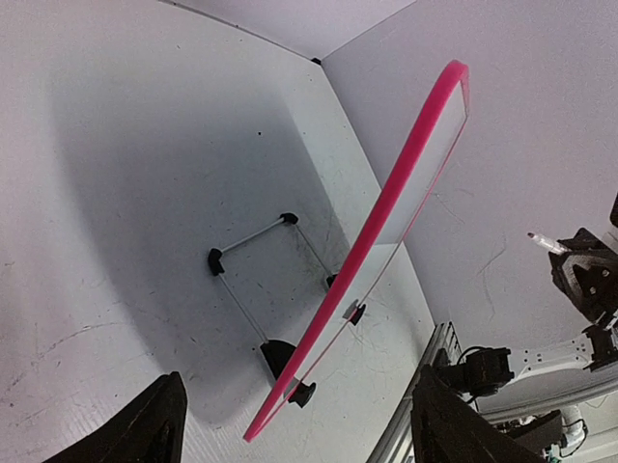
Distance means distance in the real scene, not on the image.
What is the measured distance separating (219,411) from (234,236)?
17.3 centimetres

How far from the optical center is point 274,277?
0.362 metres

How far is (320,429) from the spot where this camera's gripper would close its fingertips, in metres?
0.286

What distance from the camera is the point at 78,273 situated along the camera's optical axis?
7.83 inches

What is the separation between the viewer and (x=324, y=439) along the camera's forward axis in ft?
1.044

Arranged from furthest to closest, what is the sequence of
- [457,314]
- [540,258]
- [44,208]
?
1. [457,314]
2. [540,258]
3. [44,208]

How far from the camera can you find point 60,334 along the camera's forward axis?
0.172 metres

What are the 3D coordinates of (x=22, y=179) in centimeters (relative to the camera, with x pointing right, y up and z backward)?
(-20.6, 3.4, -18.2)

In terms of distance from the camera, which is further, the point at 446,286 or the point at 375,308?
the point at 446,286

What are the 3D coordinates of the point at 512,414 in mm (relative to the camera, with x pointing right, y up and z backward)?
(546, -488, -631)

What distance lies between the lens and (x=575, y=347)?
44.2 cm

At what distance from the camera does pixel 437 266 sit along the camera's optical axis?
72.6 cm

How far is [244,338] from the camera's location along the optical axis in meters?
0.296

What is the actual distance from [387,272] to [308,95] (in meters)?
0.383

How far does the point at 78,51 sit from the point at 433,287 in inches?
31.36

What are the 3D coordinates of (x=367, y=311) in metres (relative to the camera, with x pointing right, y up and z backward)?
(0.103, -0.132, -0.491)

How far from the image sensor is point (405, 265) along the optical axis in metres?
0.688

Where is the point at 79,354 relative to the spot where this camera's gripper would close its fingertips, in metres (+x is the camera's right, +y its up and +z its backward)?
(-0.151, -0.036, -0.084)

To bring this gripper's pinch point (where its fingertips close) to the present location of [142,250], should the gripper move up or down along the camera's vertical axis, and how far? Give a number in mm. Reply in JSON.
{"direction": "up", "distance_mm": 31}

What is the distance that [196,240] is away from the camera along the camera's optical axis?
296 millimetres

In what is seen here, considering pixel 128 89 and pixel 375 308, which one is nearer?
pixel 128 89

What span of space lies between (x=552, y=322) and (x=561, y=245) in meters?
0.554

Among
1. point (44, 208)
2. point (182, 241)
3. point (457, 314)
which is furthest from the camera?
point (457, 314)

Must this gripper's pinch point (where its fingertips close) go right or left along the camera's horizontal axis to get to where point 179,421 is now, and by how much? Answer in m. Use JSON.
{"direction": "left", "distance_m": 0.039}

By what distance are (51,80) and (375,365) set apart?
1.743 ft

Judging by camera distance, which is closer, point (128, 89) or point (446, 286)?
point (128, 89)

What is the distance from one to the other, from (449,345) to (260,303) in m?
0.550
